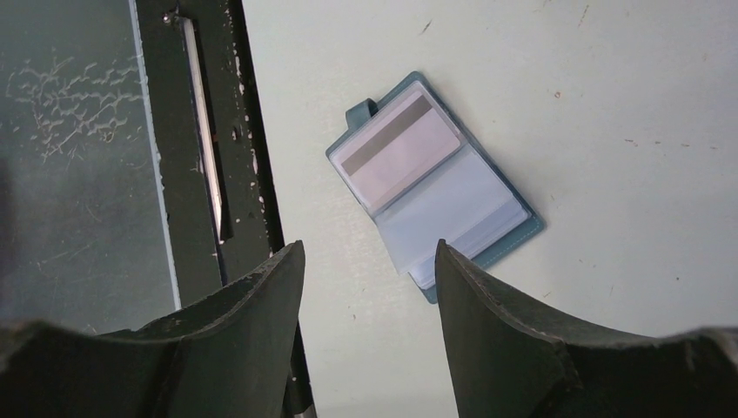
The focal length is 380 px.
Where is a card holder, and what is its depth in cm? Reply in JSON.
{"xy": [432, 189], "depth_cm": 28.8}
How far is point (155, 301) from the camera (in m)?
0.396
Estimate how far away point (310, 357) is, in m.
0.336
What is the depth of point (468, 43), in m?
0.292
